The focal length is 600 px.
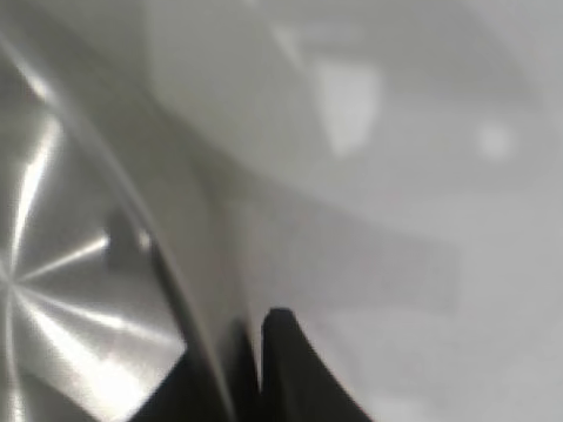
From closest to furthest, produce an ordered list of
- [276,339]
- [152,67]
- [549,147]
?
[276,339], [549,147], [152,67]

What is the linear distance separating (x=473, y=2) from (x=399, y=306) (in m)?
0.097

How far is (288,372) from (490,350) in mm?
123

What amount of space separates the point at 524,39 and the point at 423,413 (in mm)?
124

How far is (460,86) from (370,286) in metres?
0.070

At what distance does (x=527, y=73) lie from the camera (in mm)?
178

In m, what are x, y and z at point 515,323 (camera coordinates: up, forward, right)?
(-0.035, 0.194, 0.073)

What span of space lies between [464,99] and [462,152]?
16mm

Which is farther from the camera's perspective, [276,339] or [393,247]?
[393,247]

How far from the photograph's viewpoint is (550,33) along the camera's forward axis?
175 mm

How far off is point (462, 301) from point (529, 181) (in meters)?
0.043

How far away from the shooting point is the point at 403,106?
19.0 cm

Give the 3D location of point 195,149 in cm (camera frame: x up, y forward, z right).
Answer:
(2.2, 21.2, -3.0)

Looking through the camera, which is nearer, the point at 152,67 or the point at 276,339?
the point at 276,339

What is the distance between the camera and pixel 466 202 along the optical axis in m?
0.190

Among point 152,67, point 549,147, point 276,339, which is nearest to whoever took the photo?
point 276,339

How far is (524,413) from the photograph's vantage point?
199 millimetres

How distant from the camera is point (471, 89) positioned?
0.603 ft

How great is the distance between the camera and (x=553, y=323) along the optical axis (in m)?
0.191

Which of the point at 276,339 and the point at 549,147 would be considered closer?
the point at 276,339

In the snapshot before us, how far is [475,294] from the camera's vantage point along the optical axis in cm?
19.6

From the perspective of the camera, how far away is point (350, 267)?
0.205 meters

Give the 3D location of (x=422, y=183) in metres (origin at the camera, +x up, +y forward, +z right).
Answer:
(0.009, 0.193, 0.044)
